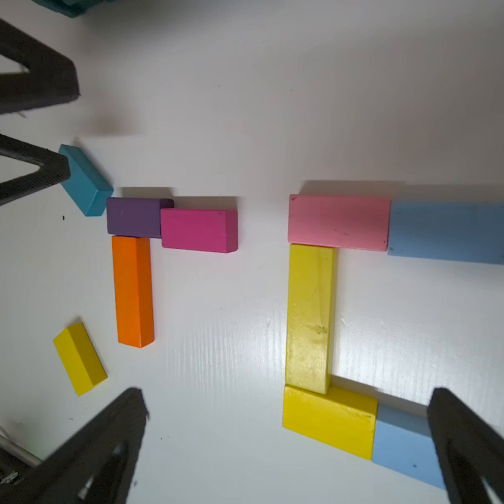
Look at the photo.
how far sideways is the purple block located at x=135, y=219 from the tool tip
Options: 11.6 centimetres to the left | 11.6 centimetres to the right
11.6 centimetres to the left
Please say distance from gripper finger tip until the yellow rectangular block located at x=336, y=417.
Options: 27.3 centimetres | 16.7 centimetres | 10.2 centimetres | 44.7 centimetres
10.2 centimetres
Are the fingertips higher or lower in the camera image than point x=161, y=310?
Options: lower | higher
lower
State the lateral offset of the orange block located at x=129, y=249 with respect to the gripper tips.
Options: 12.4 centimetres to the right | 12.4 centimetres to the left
12.4 centimetres to the left
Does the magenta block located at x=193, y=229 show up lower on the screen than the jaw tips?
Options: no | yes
no
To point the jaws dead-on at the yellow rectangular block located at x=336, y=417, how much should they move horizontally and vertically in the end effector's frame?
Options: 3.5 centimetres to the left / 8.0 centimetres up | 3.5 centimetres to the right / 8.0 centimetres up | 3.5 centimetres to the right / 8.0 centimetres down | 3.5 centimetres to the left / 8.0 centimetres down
3.5 centimetres to the right / 8.0 centimetres down
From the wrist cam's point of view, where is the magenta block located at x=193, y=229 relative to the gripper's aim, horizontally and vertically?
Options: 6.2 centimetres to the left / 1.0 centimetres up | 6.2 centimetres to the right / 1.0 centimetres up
6.2 centimetres to the left / 1.0 centimetres up
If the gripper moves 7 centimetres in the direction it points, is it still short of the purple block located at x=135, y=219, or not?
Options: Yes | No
Yes
